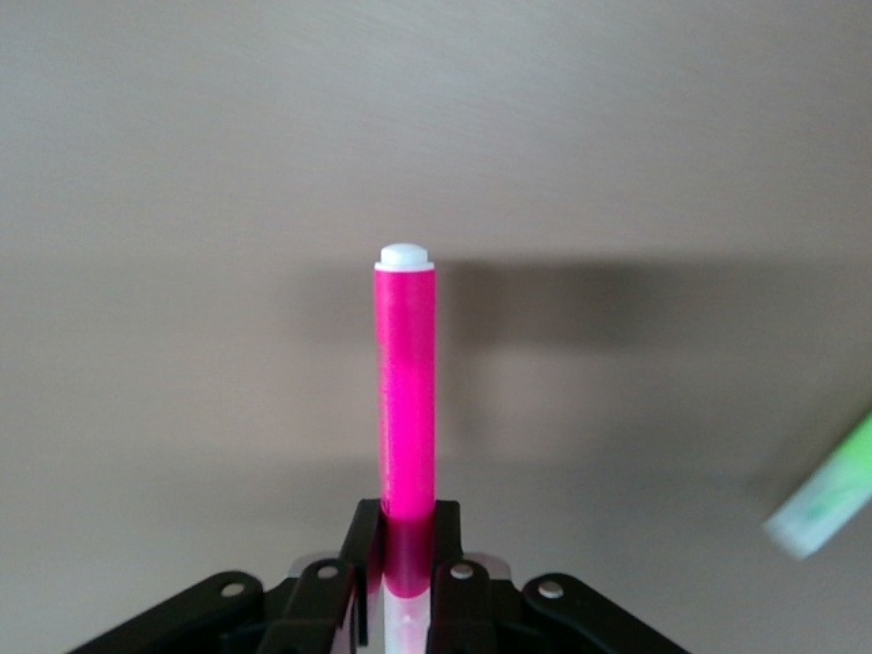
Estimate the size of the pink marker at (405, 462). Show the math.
Physical size ~ 9.3 cm
Opposite edges: (405, 244), (405, 597)
Size in the image = 597 - 244 = 353 px
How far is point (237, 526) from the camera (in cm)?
20.7
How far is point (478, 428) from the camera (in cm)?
18.1
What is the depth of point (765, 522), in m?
0.18
